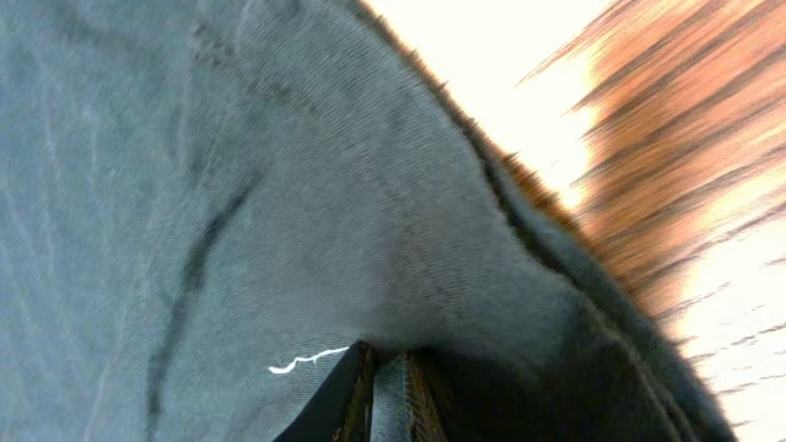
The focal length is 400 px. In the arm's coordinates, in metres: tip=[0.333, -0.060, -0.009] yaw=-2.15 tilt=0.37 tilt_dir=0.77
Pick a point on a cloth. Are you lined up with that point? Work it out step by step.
Cloth: pixel (260, 214)
Spot straight below the gripper: (388, 365)
Error right in the picture ≈ -0.031 m
Error up in the picture ≈ 0.035 m
Picture right, in the arm's axes = (cos(yaw), sin(yaw)) = (cos(-2.15), sin(-2.15)) = (-0.547, -0.837)
Picture up, in the arm's axes = (-sin(yaw), cos(yaw)) = (0.837, -0.547)
Move = error right × picture right + error up × picture up = -0.031 × (-0.547, -0.837) + 0.035 × (0.837, -0.547) = (0.046, 0.007) m
Goal = tip + move = (0.333, -0.060) + (0.046, 0.007) = (0.379, -0.053) m
Distance to move = √(0.046² + 0.007²) = 0.047 m
Lined up (within 0.02 m)? 0.047 ≥ 0.02, so no
